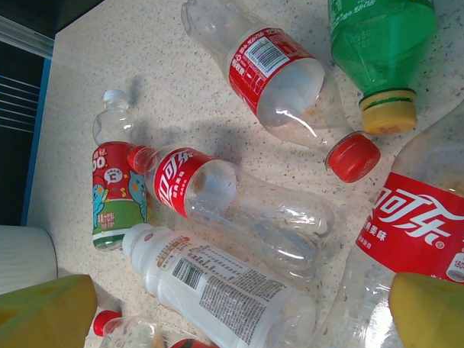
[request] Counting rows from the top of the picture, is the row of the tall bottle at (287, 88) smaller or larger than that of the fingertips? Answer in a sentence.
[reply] The row number is smaller for the tall bottle at (287, 88).
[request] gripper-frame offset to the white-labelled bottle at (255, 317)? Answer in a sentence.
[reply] Move 1.0 centimetres right, 9.0 centimetres down and 6.2 centimetres forward.
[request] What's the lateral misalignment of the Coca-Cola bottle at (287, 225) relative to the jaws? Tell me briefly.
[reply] Looks like 3.1 centimetres right.
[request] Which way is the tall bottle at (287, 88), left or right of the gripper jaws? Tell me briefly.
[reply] Right.
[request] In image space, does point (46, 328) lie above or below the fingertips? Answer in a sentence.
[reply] In the frame, point (46, 328) is below the fingertips.
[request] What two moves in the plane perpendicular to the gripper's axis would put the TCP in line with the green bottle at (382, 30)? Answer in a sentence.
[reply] I'd say 8.2 centimetres right and 7.3 centimetres up.
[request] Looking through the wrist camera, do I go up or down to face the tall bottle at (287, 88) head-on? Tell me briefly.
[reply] Up in the wrist-cam view.
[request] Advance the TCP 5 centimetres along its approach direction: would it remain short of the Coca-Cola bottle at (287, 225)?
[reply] Yes.
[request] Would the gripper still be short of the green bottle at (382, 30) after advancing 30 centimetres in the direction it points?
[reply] No.
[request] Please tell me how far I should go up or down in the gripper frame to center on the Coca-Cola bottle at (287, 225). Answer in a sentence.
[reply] The TCP, moving up or down in the gripper frame to center on the Coca-Cola bottle at (287, 225), needs to go 4.1 centimetres down.
